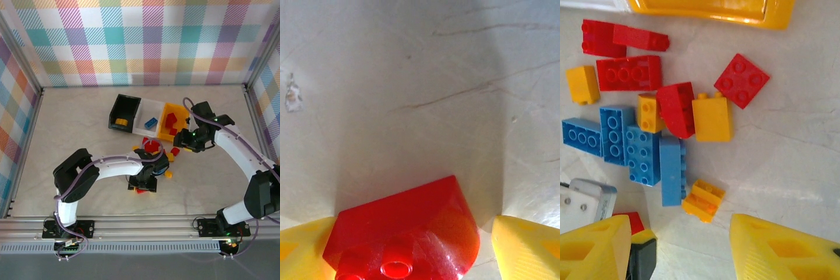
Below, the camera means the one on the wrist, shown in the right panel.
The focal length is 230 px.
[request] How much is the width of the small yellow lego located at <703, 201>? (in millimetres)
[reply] Around 32 millimetres across.
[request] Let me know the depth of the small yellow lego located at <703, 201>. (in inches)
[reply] 8.9 inches from the camera.
